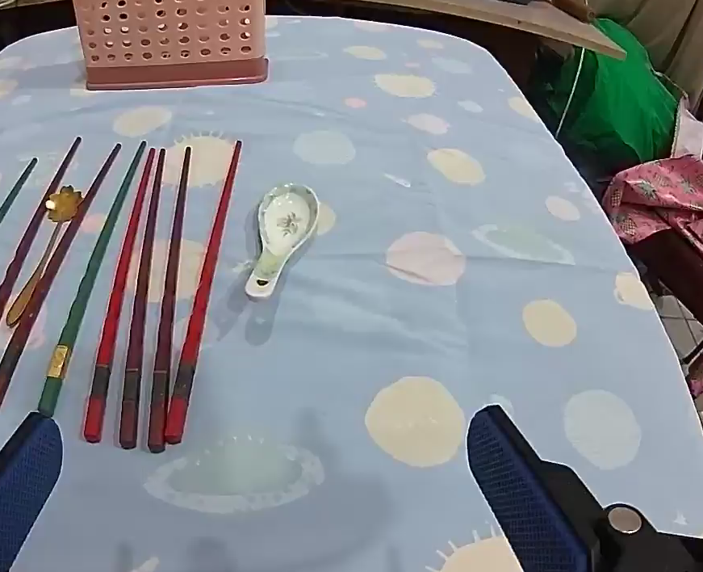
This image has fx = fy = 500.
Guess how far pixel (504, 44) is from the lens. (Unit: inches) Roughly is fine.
31 in
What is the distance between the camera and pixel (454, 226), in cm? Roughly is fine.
33 cm
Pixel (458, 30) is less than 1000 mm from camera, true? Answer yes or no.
Yes
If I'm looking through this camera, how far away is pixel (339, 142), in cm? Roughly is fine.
38 cm
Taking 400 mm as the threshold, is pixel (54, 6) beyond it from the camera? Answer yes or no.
Yes
